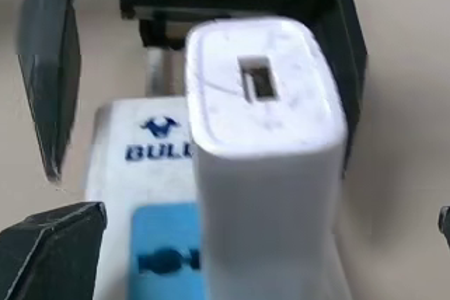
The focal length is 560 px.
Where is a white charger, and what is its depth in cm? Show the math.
Pixel: (267, 117)
Opposite edges: (196, 181), (340, 168)
Apparent span = √((340 - 196)² + (181 - 168)²) = 145 px
True span ≈ 2.2 cm
Depth = focal length × true span / apparent span = 560 × 2.2 / 145 = 8.5 cm
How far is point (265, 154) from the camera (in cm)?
7.9
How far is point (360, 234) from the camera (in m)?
0.170
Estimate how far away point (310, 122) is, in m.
0.082
